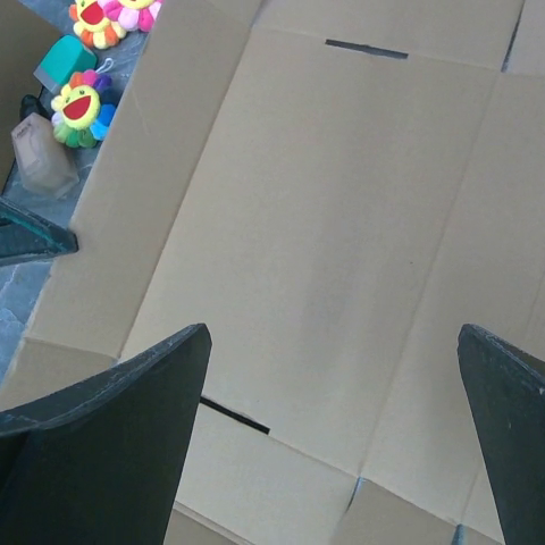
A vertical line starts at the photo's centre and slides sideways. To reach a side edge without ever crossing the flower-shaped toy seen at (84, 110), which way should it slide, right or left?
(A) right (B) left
A
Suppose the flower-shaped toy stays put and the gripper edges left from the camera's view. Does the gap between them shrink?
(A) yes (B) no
A
